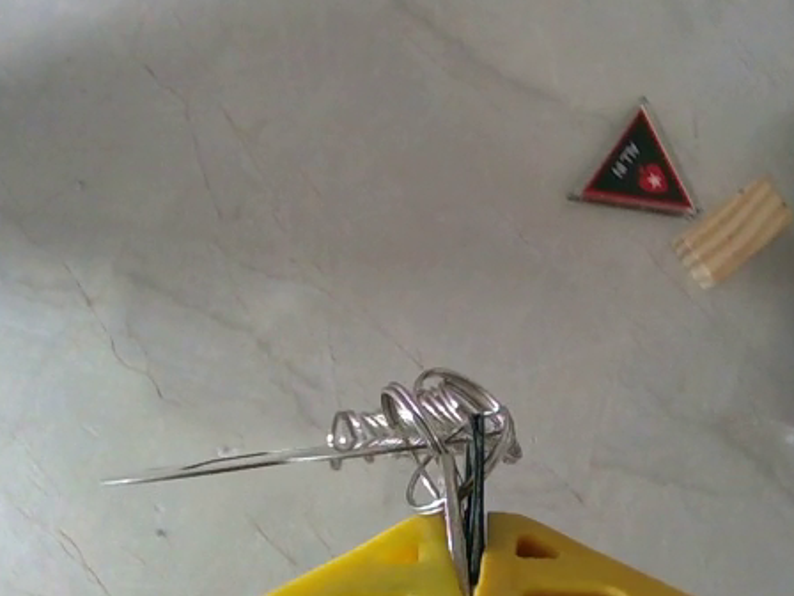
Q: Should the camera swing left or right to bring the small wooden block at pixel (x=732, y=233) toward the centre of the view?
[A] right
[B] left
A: A
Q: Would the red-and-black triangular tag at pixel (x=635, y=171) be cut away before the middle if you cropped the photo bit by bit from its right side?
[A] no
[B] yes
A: B
